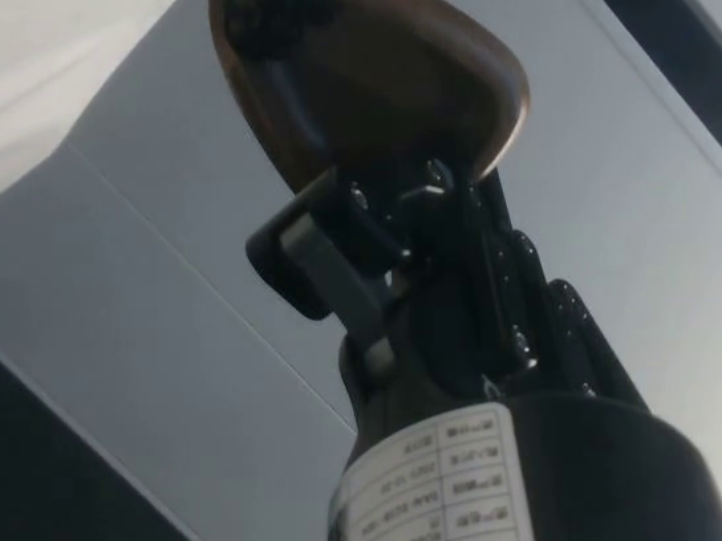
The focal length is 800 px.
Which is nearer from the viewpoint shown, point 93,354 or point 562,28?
point 562,28

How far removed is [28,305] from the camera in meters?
1.535

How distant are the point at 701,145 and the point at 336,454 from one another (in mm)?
834

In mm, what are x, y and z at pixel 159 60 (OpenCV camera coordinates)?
(-330, -345, 1331)

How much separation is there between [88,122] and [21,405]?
58.5 centimetres

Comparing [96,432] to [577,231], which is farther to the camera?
[96,432]

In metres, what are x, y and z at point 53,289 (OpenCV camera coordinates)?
(-0.575, 0.036, 1.513)

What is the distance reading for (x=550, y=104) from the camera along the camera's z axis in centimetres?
131.0

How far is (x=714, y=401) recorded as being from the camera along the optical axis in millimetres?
1444

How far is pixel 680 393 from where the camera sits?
4.739ft

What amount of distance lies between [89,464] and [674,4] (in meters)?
1.400

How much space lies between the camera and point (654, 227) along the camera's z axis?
1.356m

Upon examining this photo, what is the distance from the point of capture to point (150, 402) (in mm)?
1558

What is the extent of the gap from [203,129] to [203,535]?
820mm

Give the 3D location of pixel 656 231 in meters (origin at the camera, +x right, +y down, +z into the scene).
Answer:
(0.491, -0.065, 1.358)

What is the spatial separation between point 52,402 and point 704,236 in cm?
124.1

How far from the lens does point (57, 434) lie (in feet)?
5.224

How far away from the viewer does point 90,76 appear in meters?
0.736

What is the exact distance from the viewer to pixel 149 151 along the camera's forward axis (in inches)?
54.61

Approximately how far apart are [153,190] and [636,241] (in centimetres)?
83.0
